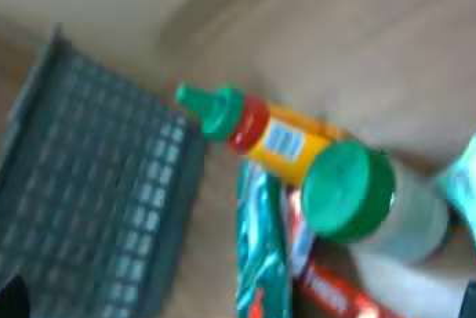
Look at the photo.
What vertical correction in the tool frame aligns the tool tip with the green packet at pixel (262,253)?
Down by 187 millimeters
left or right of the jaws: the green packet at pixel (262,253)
Right
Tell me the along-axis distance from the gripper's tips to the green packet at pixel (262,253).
~246 millimeters
